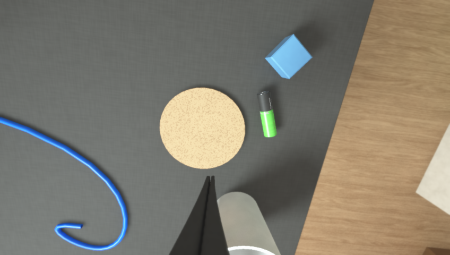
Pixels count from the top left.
the battery forward separation from the fingertips along the approach axis - 89 mm.
finger-to-coaster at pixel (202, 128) gap - 100 mm.
the block gripper-relative location - 70 mm to the right, 87 mm up, 75 mm forward.
tool-frame planar gripper move to the cup - 30 mm to the right, 71 mm down.
in-hand camera vertical offset from the gripper axis to the battery - 29 mm up.
the battery horizontal offset from tool tip - 56 mm to the right.
shift to point the jaws at pixel (79, 13) - 134 mm to the left, 128 mm up.
fingertip-to-pixel (140, 240) displacement - 111 mm to the left, 162 mm down, 101 mm forward.
